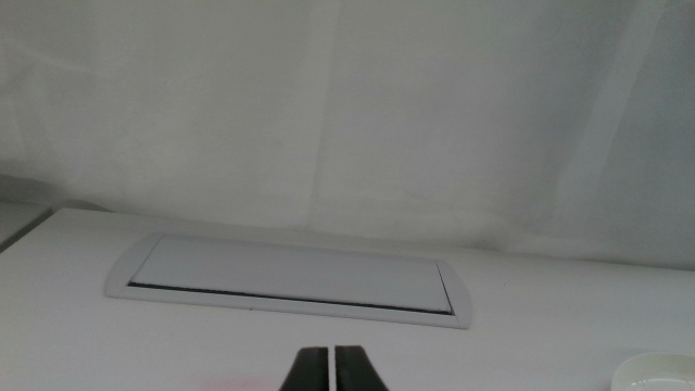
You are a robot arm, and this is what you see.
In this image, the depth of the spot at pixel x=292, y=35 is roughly 483mm.
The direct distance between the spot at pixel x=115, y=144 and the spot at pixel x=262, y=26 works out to 214mm.
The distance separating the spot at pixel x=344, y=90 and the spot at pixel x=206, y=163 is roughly 176mm.
